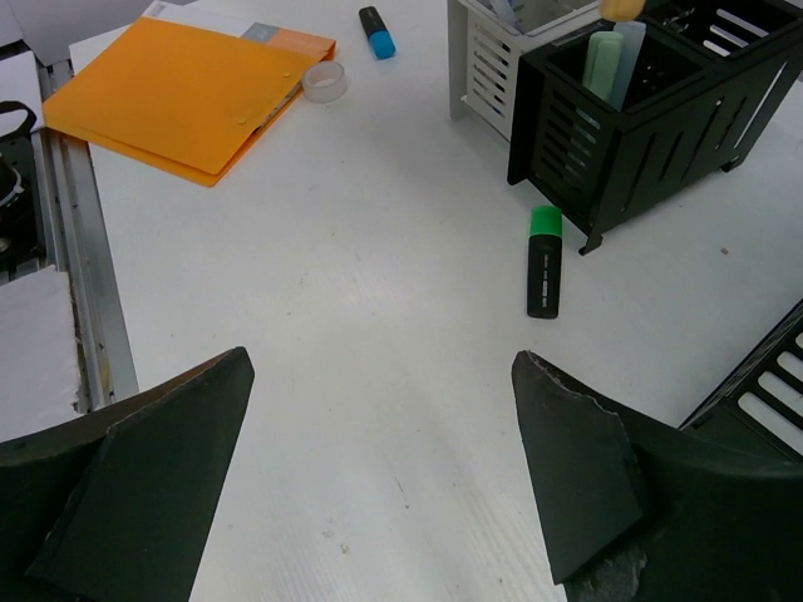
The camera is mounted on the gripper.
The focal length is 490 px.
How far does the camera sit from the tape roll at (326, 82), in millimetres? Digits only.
577
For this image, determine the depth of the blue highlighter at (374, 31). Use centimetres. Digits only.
60
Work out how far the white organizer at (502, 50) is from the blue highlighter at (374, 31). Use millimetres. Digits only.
262
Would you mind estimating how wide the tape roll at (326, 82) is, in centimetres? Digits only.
5
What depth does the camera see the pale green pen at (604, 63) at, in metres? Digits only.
0.36
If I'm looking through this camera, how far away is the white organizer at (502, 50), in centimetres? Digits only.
40
